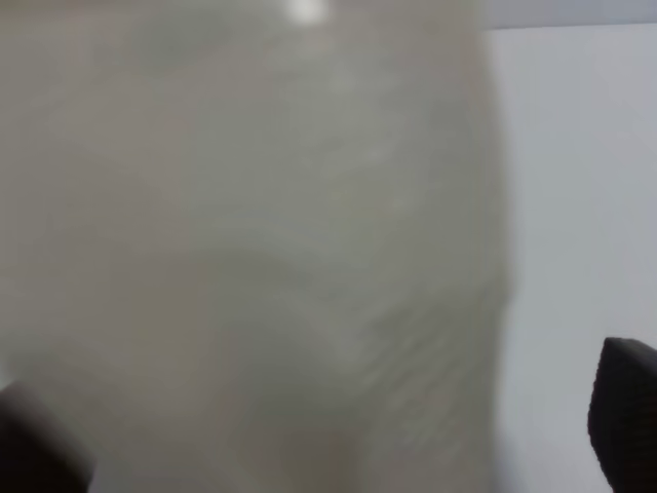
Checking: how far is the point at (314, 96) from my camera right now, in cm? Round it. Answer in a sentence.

Seen from the camera, the point at (314, 96) lies at a depth of 28 cm.

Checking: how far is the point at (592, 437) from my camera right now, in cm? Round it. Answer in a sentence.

Seen from the camera, the point at (592, 437) lies at a depth of 12 cm.

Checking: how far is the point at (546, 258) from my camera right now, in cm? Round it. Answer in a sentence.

Seen from the camera, the point at (546, 258) lies at a depth of 20 cm.

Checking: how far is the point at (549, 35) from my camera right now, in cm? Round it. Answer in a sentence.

Seen from the camera, the point at (549, 35) lies at a depth of 31 cm.

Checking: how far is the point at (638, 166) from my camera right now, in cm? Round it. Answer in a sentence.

Seen from the camera, the point at (638, 166) lies at a depth of 23 cm.

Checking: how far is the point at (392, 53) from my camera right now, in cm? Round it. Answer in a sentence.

Seen from the camera, the point at (392, 53) lies at a depth of 31 cm.

